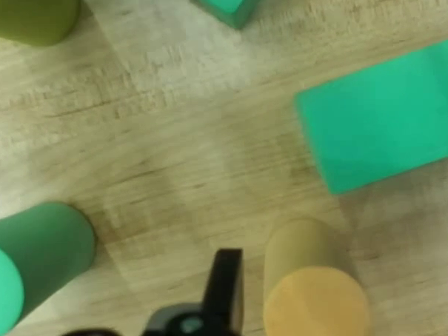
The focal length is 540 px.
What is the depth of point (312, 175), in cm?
25.7
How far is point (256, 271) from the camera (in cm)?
26.5
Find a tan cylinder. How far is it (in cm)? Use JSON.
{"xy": [317, 320], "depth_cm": 18.5}
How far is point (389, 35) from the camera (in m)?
0.247
